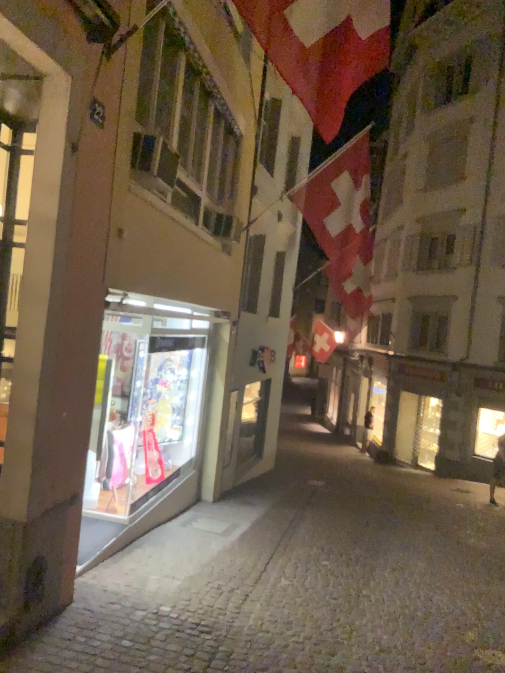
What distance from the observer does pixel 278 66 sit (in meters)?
3.64

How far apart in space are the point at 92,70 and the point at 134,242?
56.6 inches

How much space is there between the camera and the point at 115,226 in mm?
4480

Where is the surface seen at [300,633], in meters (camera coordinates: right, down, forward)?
(0.35, 2.22, 4.11)

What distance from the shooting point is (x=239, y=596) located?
465 centimetres

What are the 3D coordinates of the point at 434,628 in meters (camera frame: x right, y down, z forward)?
(1.43, 2.35, 4.43)

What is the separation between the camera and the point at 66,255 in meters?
3.61

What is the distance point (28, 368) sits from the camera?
140 inches

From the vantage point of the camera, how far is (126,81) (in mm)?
4191

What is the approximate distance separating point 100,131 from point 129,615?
11.2ft

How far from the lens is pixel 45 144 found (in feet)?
11.7

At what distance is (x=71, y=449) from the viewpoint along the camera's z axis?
3.91 meters

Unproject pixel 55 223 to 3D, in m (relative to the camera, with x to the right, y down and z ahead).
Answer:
(-1.22, -0.65, 3.49)

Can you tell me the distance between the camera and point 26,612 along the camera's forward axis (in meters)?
3.63

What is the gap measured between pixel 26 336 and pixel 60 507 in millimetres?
1225
